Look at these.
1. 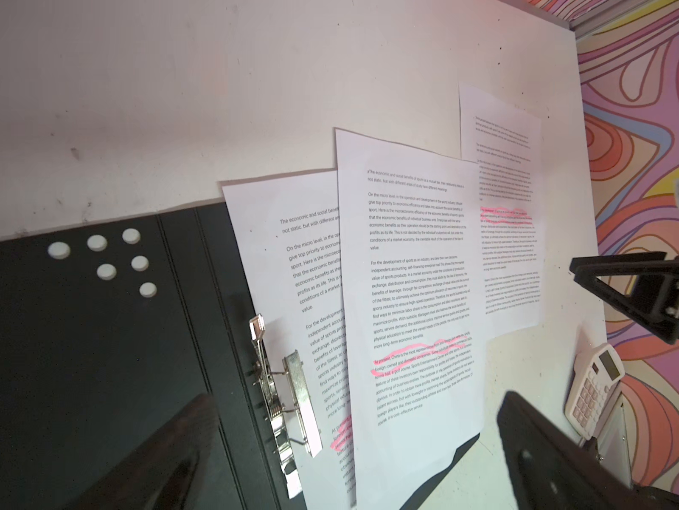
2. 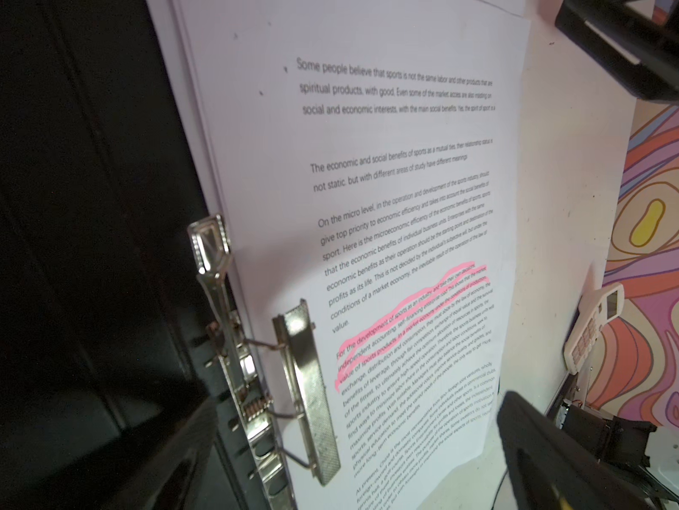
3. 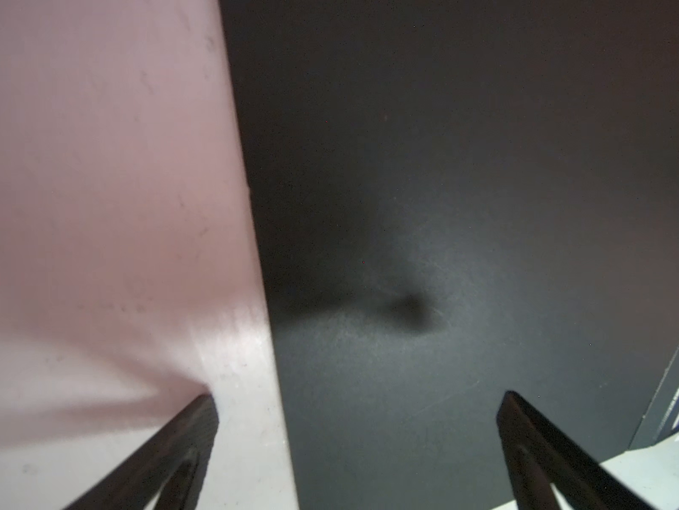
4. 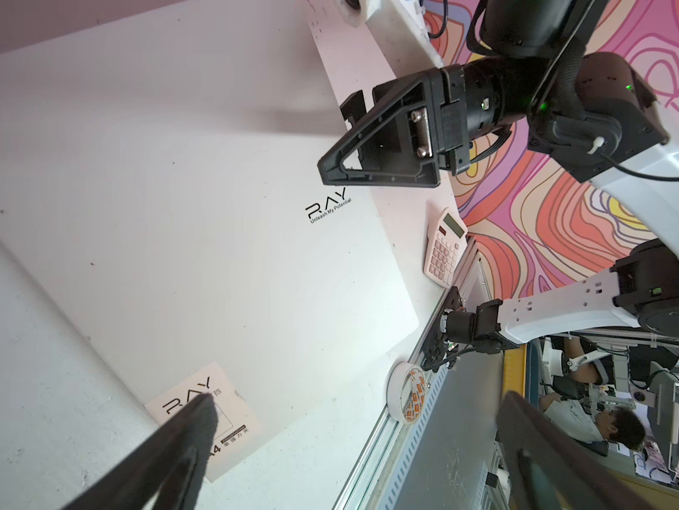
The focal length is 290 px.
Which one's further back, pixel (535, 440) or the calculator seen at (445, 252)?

The calculator seen at (445, 252).

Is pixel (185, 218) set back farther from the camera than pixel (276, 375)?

No.

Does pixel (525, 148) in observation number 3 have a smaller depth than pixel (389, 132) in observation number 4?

Yes.

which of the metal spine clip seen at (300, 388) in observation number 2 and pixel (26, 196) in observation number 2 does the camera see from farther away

The metal spine clip seen at (300, 388) in observation number 2.

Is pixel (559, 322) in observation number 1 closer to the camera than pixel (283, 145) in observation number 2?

No.

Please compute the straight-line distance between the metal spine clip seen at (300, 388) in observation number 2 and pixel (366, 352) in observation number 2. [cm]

5.7 centimetres.

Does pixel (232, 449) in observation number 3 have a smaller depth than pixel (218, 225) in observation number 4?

Yes.

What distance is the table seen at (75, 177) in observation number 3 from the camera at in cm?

6.7 centimetres.

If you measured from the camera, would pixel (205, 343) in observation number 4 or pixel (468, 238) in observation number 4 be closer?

Pixel (205, 343) in observation number 4.

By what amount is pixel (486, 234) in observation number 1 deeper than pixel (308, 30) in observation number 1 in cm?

12.9 centimetres.

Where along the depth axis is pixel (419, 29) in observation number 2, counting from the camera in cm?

12.6 centimetres.

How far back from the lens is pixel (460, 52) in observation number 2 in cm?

14.7 centimetres.

